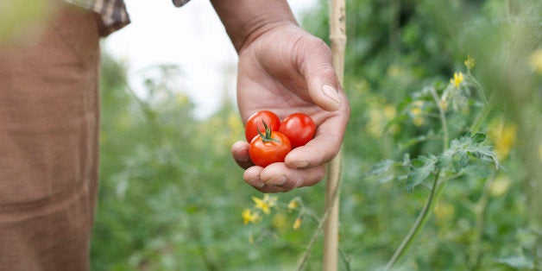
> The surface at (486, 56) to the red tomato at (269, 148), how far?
~0.312 m
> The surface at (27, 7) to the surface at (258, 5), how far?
~0.393 m
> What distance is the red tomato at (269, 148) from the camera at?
0.610 m.
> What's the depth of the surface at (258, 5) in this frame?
Roughly 0.676 m.
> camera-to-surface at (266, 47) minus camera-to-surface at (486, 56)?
Roughly 0.337 m farther from the camera.
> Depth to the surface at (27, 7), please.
The surface at (27, 7) sits about 0.297 m away.
